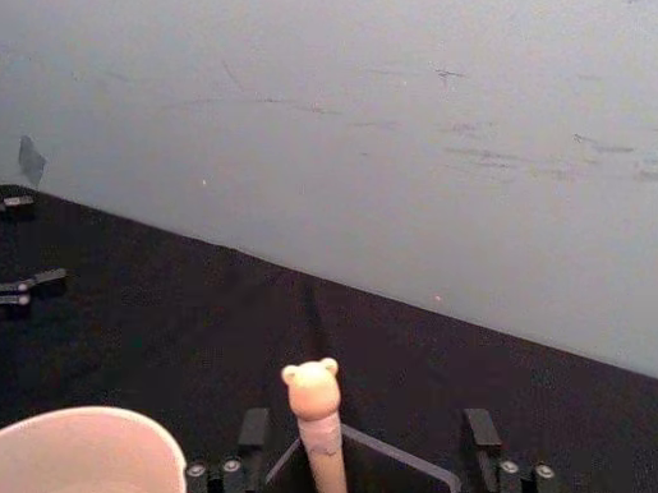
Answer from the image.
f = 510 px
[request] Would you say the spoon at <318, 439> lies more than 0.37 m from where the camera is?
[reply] No
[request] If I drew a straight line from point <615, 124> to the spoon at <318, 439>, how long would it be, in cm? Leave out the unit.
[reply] 31.5
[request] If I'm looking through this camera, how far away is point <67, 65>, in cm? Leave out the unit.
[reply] 62.0
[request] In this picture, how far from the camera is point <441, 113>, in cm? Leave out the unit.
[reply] 41.6
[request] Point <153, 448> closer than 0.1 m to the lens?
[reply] No
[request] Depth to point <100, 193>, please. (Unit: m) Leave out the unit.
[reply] 0.694
